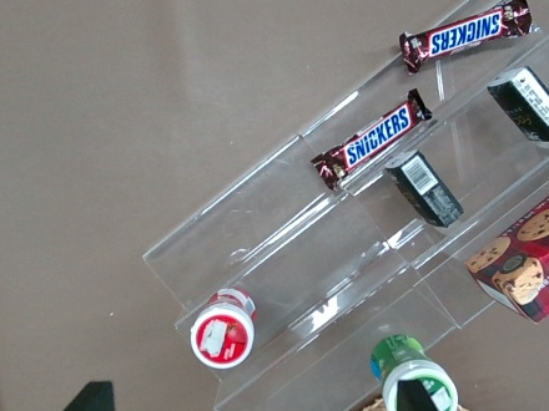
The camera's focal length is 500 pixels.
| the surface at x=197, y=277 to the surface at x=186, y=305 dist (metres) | 0.037 |
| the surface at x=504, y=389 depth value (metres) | 0.602 |
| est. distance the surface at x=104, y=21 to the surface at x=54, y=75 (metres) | 0.084 |
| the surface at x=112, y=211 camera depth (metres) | 0.593 |
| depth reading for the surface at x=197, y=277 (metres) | 0.593 |
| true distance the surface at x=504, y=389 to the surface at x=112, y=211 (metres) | 0.525 |
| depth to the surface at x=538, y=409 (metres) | 0.604 |
